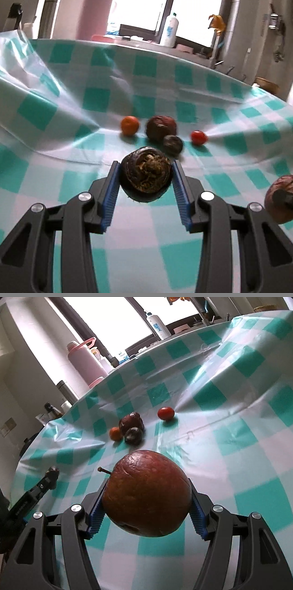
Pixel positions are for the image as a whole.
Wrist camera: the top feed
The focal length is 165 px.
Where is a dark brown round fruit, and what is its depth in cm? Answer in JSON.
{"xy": [146, 173], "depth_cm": 10.1}
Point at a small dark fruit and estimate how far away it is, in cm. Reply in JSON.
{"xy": [173, 144], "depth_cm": 29.7}
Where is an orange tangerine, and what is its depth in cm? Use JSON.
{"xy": [130, 125], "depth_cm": 32.2}
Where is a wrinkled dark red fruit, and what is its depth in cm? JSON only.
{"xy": [161, 127], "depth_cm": 31.9}
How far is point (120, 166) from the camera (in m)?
0.11
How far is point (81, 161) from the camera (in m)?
0.23
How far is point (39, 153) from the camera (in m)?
0.21
